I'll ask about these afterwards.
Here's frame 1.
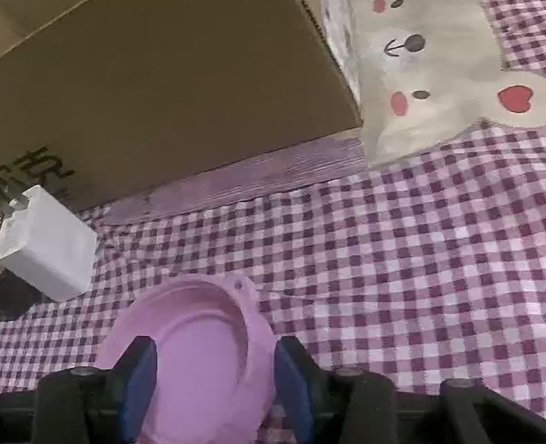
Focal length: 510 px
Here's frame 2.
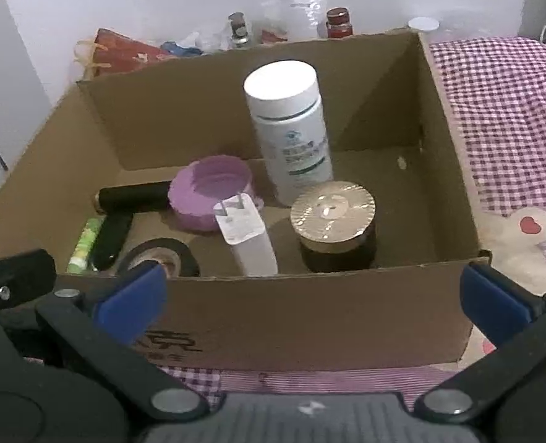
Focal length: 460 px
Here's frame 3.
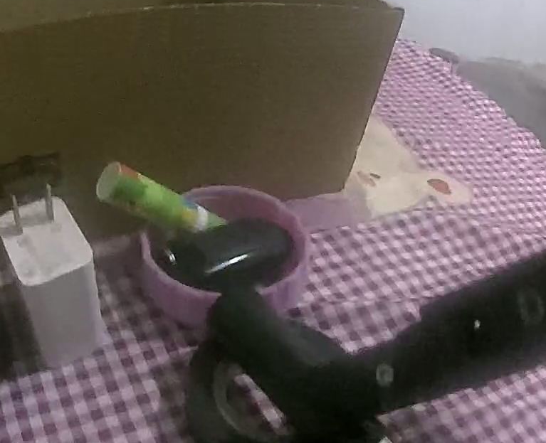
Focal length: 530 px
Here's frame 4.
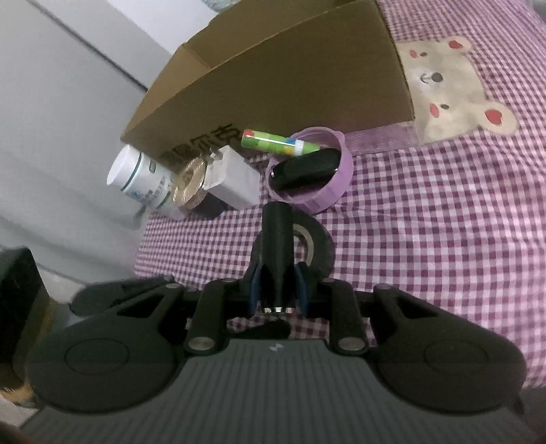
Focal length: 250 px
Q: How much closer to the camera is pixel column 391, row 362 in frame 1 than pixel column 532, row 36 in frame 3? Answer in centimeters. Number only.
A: 198.5
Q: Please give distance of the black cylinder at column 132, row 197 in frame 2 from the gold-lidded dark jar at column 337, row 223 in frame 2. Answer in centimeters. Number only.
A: 20.0
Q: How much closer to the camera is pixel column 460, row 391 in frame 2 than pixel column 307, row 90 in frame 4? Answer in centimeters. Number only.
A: 11.8
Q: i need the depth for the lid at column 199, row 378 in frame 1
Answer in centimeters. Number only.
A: 13.0
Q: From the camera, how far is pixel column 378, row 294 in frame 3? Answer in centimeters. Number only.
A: 25.7
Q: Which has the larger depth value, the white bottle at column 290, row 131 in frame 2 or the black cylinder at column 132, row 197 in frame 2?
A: black cylinder
